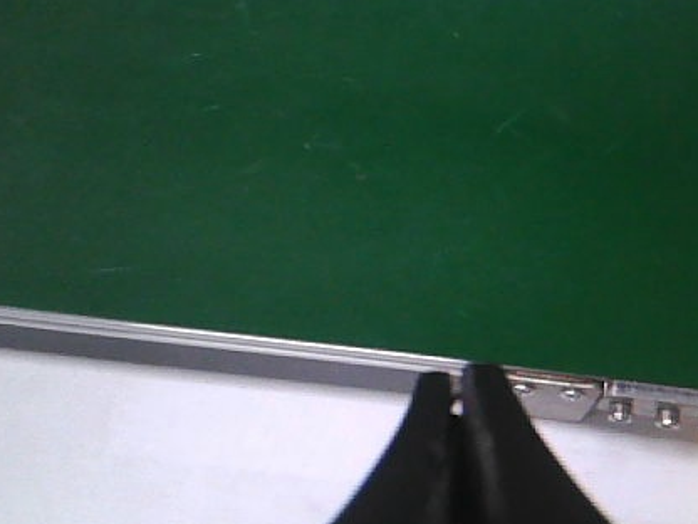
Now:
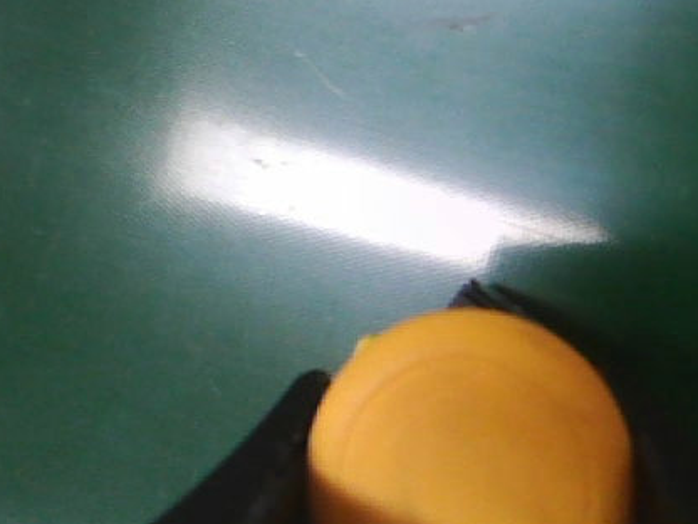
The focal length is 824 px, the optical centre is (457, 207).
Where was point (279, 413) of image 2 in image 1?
on the gripper
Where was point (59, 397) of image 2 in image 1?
[68, 218]
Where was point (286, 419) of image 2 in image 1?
on the gripper
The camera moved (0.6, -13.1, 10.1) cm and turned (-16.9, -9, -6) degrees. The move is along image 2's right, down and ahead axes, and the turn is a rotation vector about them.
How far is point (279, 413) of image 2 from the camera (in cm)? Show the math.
Same point in image 1: it moves with the camera, so can't triangulate
Estimated depth ~ 9.9 cm
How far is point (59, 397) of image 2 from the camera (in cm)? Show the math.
Same point in image 1: (68, 218)
Lens distortion: small
Without the rotation = (68, 218) rotated by (16.9, 9, 6) degrees = (217, -59)
Shift in y = -59 - 397 = -456 px
Pixels from centre = -59 - 207 = -266 px
Depth = (focal length * move down - pixels from centre * move ahead) / shift = (824 * (-13.1) - (-266) * 10.1) / (-456) = (-10794.4 - (-2686.6)) / (-456) = -8107.8 / (-456) = 17.8 cm
